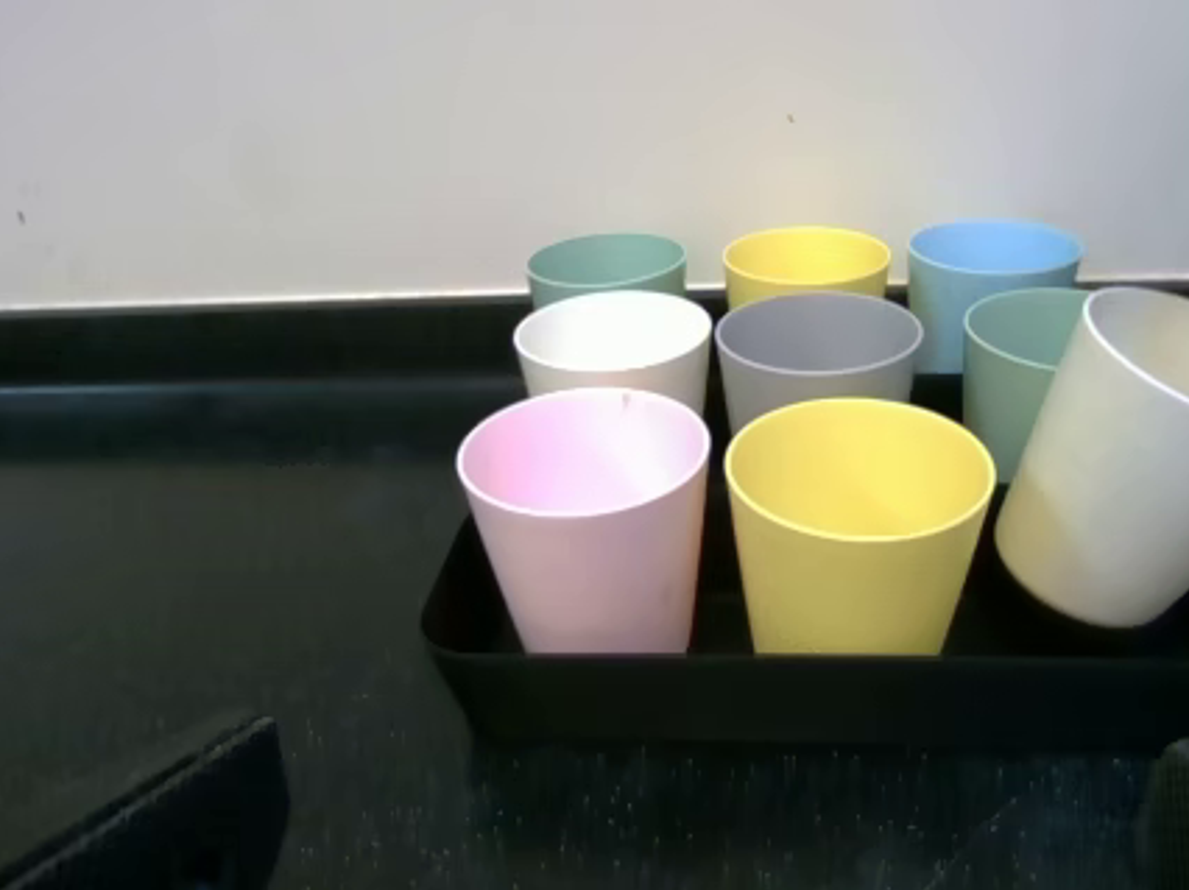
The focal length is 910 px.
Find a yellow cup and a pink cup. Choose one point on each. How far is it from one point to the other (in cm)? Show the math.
Yellow cup: at (858, 472), depth: about 29.7 cm
Pink cup: at (584, 458), depth: about 30.6 cm
Difference in the image plane: about 9.0 cm
Depth difference = 30.6 - 29.7 = 0.9 cm
Straight-line distance = sqrt(difference in the image plane^2 + depth difference^2) = sqrt(9.0^2 + 0.9^2) = 9.0 cm
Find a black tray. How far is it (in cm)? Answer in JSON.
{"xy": [1042, 684], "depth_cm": 25.7}
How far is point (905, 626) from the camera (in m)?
0.255
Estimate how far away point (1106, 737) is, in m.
0.270
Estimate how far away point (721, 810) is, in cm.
26.9
